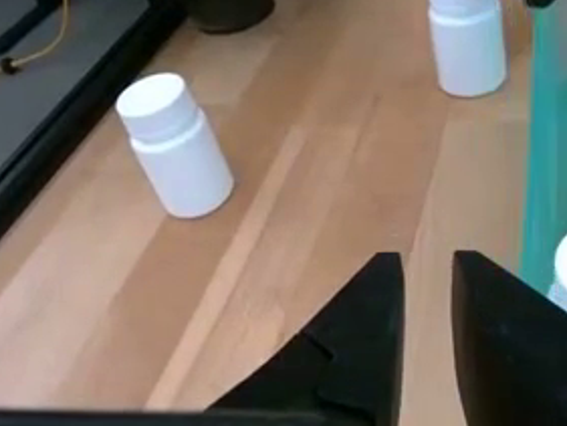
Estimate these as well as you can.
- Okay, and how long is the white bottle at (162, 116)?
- Roughly 0.078 metres
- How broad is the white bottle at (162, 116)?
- Roughly 0.040 metres
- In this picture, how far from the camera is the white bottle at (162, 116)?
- Roughly 0.320 metres
